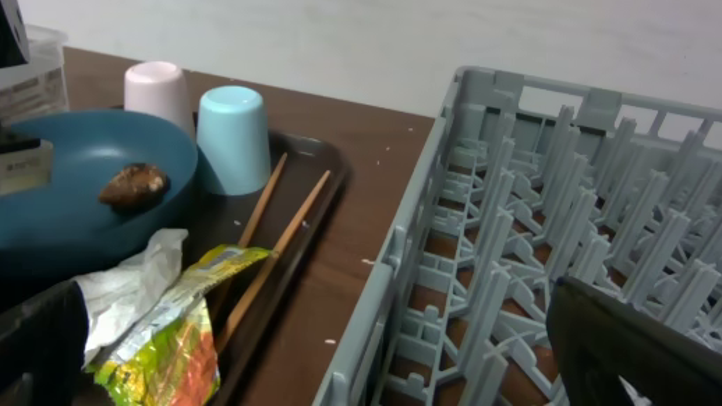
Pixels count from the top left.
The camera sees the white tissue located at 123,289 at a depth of 266 millimeters.
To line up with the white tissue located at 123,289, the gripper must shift left.
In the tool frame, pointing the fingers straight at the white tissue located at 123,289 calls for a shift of 117 millimeters left and 113 millimeters down.
